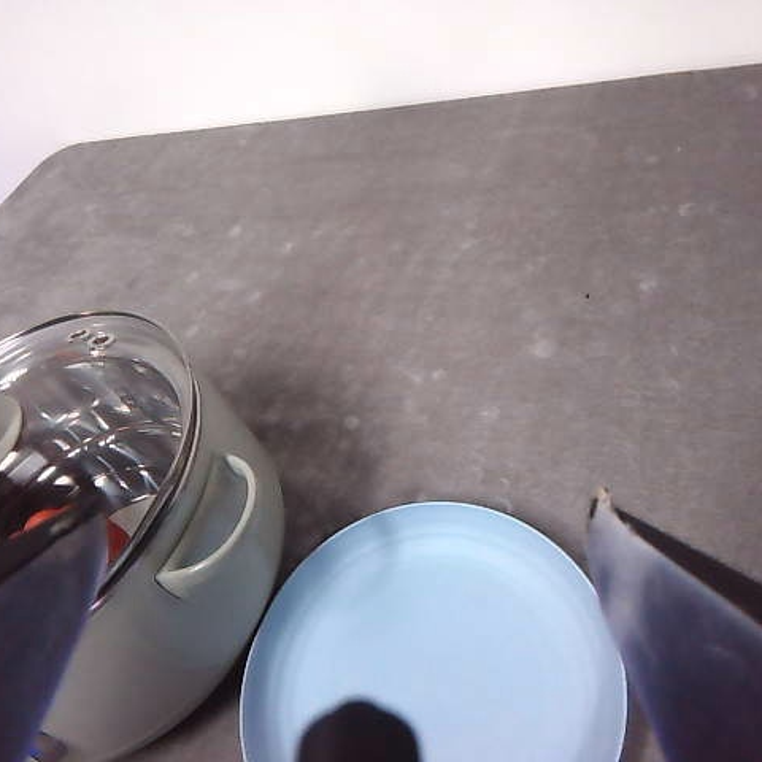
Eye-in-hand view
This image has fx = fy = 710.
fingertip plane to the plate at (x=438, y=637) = 205 millimetres
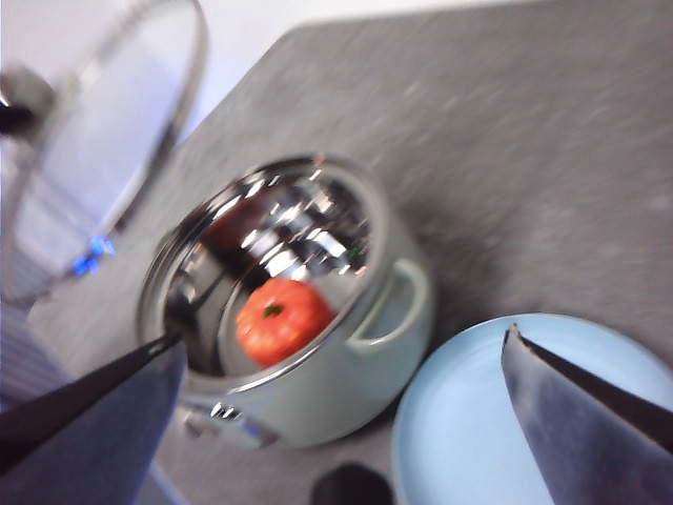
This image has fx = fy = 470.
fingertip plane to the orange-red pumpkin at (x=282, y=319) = 222 millimetres
